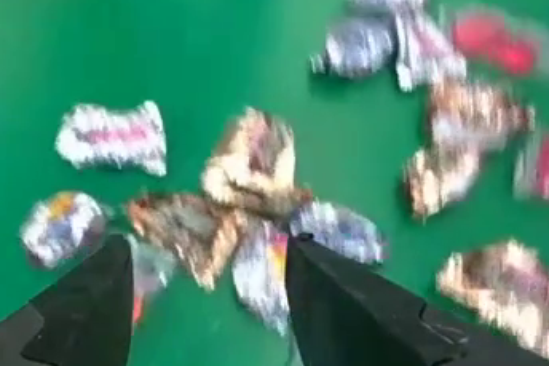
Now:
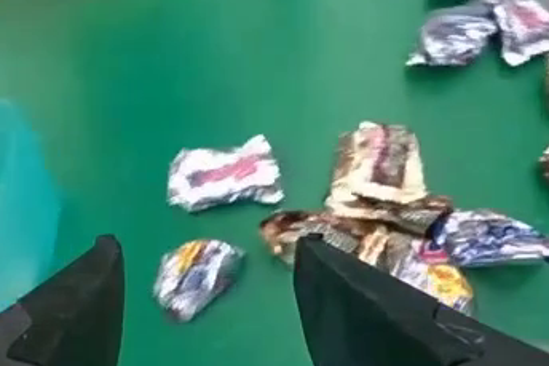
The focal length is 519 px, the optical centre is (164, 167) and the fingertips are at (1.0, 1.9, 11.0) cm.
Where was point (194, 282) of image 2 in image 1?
[60, 231]
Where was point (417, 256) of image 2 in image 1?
[265, 238]
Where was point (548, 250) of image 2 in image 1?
[382, 249]
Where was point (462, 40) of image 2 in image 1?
[362, 49]
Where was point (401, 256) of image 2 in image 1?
[251, 236]
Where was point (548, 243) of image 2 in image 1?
[384, 244]
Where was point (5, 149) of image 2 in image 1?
out of view
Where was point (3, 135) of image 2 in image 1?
out of view
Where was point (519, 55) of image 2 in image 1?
[409, 71]
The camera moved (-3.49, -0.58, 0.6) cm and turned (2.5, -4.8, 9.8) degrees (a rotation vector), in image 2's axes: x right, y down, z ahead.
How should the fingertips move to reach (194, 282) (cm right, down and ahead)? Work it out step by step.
Same point in image 1: (60, 231)
Lens distortion: small
Corrected for the turn = (60, 231) rotated by (-2.5, 4.8, -9.8) degrees = (118, 266)
Parallax in x = 118 - 194 = -76 px
Pixels from centre = 118 - 164 = -46 px
Depth = (focal length * move right - pixels from centre * move ahead) / parallax = (519 * (-3.49) - (-46) * 0.6) / (-76) = (-1811.31 - (-27.6)) / (-76) = -1783.71 / (-76) = 23.5 cm
Right of the camera = (x - centre x) * depth / focal length = (194 - 164) * 23.5 / 519 = 1.4 cm
Down from the camera = (y - centre y) * depth / focal length = (282 - 167) * 23.5 / 519 = 5.2 cm
From the fingertips = (right, down, depth) - fingertips = (1.4, 5.2, 23.5) - (1.0, 1.9, 11.0) = (0.4, 3.3, 12.5) cm
Would the fingertips close on that exact spot? no
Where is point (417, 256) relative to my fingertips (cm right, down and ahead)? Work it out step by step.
Same point in image 1: (265, 238)
Lens distortion: small
Corrected for the turn = (265, 238) rotated by (-2.5, 4.8, -9.8) degrees = (325, 240)
Parallax in x = 325 - 417 = -92 px
Pixels from centre = 325 - 164 = 161 px
Depth = (focal length * move right - pixels from centre * move ahead) / parallax = (519 * (-3.49) - 161 * 0.6) / (-92) = (-1811.31 - 96.6) / (-92) = -1907.91 / (-92) = 20.7 cm
Right of the camera = (x - centre x) * depth / focal length = (417 - 164) * 20.7 / 519 = 10.1 cm
Down from the camera = (y - centre y) * depth / focal length = (256 - 167) * 20.7 / 519 = 3.5 cm
From the fingertips = (right, down, depth) - fingertips = (10.1, 3.5, 20.7) - (1.0, 1.9, 11.0) = (9.1, 1.6, 9.7) cm
Would the fingertips close on that exact spot? no
